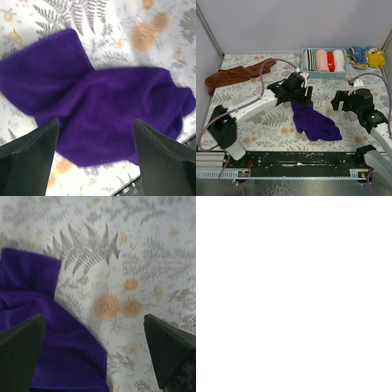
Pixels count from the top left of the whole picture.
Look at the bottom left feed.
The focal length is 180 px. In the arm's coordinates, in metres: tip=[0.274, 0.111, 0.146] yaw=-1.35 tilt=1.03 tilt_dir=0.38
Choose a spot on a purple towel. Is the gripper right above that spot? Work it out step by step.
Purple towel: pixel (61, 349)
Going straight down, the gripper lands at: (118, 318)
Error right in the image: about -0.083 m
Error up in the image: about -0.048 m
Image right, in the arm's axes = (cos(yaw), sin(yaw)) = (cos(-1.35), sin(-1.35)) = (0.219, -0.976)
Image up, in the arm's axes = (-sin(yaw), cos(yaw)) = (0.976, 0.219)
Move = error right * image right + error up * image up = -0.083 * (0.219, -0.976) + (-0.048) * (0.976, 0.219) = (-0.065, 0.070) m
Target = tip + move = (0.274, 0.111) + (-0.065, 0.070) = (0.209, 0.181) m
Length of the move = sqrt((-0.065)^2 + 0.070^2) = 0.096 m
Lined up (within 0.02 m)? 0.096 >= 0.02, so no
